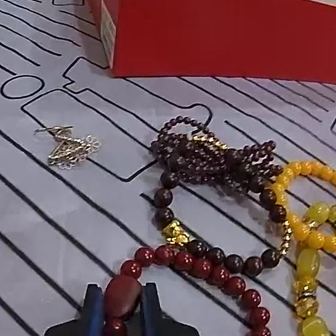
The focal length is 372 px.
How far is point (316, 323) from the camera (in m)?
0.122
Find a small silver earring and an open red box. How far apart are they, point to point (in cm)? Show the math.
Small silver earring: pixel (68, 151), depth ≈ 17.5 cm
Open red box: pixel (241, 40), depth ≈ 21.0 cm
Offset across the image ≈ 12.7 cm
Depth offset = 21.0 - 17.5 = 3.5 cm
Total distance = √(offset across the image² + depth offset²) = √(12.7² + 3.5²) = 13.2 cm
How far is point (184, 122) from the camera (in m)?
0.178
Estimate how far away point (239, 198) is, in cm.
16.7
